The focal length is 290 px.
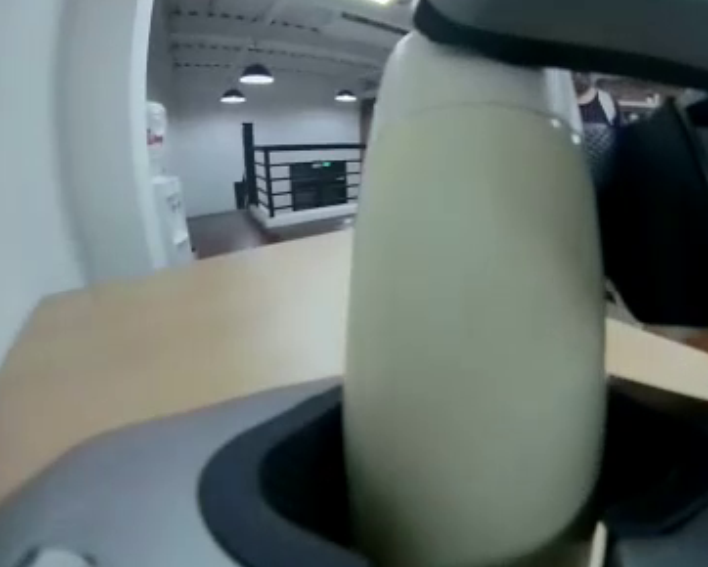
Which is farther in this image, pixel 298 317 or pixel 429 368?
pixel 298 317

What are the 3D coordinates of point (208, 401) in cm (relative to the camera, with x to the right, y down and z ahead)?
(-18.9, 15.0, 38.5)

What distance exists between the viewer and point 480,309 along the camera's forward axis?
67 mm

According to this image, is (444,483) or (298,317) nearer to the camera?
(444,483)

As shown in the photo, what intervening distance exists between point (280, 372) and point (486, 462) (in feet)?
1.281

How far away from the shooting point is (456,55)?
5.3 centimetres

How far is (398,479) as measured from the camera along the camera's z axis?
8.6 centimetres

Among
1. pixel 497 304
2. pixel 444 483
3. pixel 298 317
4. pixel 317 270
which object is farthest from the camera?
pixel 317 270

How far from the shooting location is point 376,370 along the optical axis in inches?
3.32

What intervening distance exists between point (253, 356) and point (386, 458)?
41.4 centimetres

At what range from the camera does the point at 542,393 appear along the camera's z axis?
0.214 feet

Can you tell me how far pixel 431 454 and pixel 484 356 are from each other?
0.033 meters

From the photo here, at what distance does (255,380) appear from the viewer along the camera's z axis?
41.8cm

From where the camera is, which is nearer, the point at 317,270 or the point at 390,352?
the point at 390,352

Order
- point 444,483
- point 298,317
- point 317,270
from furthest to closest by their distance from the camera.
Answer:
point 317,270 → point 298,317 → point 444,483

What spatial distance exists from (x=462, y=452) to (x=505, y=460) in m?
0.012

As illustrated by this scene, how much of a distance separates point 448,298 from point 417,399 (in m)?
0.029

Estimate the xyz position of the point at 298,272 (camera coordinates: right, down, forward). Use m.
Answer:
(-0.130, -0.024, 0.721)

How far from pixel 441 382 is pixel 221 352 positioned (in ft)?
1.538

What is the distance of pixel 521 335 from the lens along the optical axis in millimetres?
60

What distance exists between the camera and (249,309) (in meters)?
0.587

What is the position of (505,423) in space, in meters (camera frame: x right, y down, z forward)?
(0.037, 0.038, 0.068)

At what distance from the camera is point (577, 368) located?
6.4 centimetres
